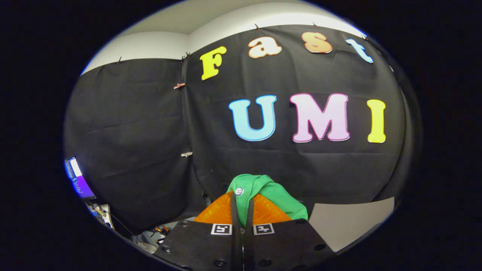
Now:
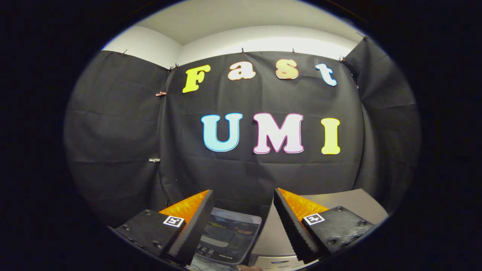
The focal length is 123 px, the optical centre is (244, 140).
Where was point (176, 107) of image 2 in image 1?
[199, 96]
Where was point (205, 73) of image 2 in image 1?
[222, 55]
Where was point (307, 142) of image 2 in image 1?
[353, 128]
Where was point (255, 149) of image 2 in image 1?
[295, 138]
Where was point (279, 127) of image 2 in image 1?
[322, 110]
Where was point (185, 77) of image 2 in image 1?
[201, 64]
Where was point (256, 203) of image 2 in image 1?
[295, 194]
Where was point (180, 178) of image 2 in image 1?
[216, 170]
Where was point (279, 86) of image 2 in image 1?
[314, 61]
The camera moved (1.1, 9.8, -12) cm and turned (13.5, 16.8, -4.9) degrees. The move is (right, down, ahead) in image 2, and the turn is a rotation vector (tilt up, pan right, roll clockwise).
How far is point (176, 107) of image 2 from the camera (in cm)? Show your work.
In image 1: (199, 96)
Lens distortion: too large to triangulate
Depth ≈ 98.9 cm
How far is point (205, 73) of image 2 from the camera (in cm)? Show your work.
In image 1: (222, 55)
Lens distortion: too large to triangulate
Depth ≈ 97.1 cm
